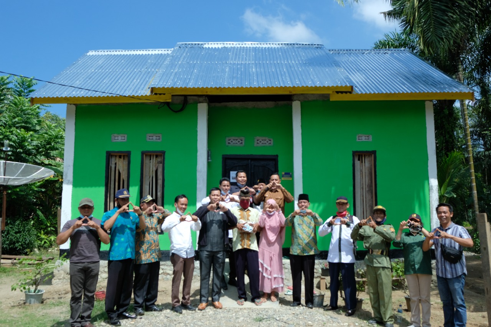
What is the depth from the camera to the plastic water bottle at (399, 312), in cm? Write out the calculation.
Edge pixels: (400, 304), (398, 322)
Actual span across the line of sight ≈ 27.4 cm
Apparent span = √((400 - 398)² + (322 - 304)²) = 18 px
Focal length ≈ 400 px
Distance = focal length · actual span / apparent span = 400 · 27.4 / 18 = 608.9 cm
